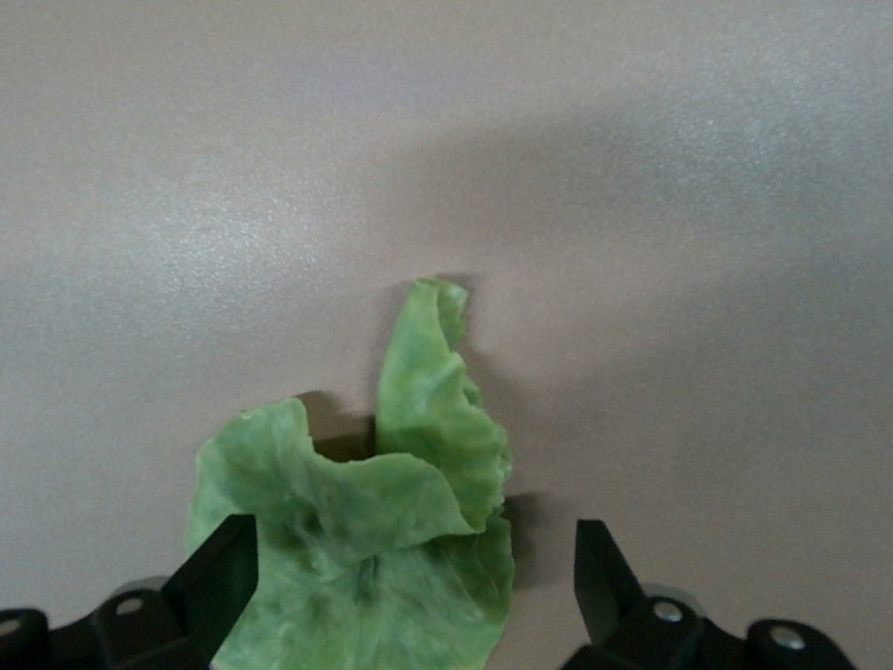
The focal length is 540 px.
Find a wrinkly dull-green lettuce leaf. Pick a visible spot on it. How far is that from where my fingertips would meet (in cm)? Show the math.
Where the fingertips would meet: at (416, 545), depth: about 16.4 cm
Wrinkly dull-green lettuce leaf: at (385, 547), depth: about 15.0 cm
Ahead = object depth - fingertip depth = 15.0 - 16.4 = -1.4 cm
Right of the fingertips: about -0.8 cm
Down from the fingertips: about -0.5 cm
Total distance = sqrt(ahead^2 + right^2 + down^2) = sqrt((-1.4)^2 + (-0.8)^2 + (-0.5)^2) = 1.7 cm
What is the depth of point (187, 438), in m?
0.164
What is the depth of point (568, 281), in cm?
15.1
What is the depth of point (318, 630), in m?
0.172
